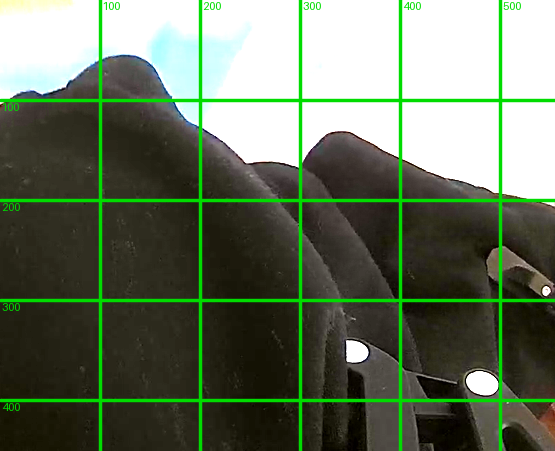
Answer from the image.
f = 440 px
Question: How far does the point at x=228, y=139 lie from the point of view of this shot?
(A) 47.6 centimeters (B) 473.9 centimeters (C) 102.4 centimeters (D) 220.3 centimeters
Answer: A

